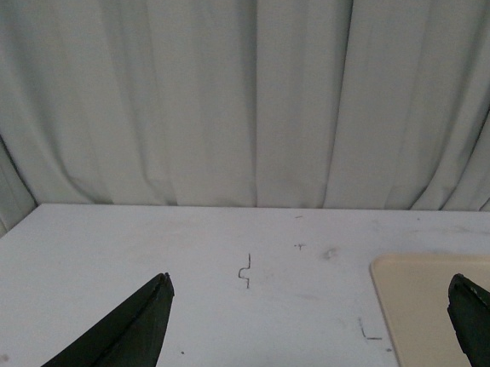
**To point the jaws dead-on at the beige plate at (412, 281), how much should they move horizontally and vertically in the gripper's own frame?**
Right 17.9 centimetres and down 24.8 centimetres

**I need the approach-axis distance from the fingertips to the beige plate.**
Approx. 26.6 centimetres

